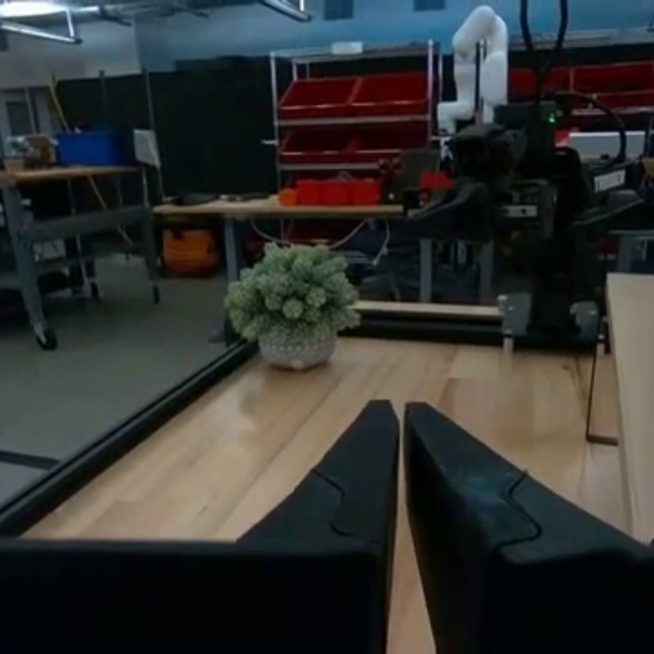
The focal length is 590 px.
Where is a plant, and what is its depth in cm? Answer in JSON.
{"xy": [289, 300], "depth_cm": 64.1}
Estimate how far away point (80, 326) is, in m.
4.03
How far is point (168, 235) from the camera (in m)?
5.19
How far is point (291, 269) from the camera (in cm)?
65.4
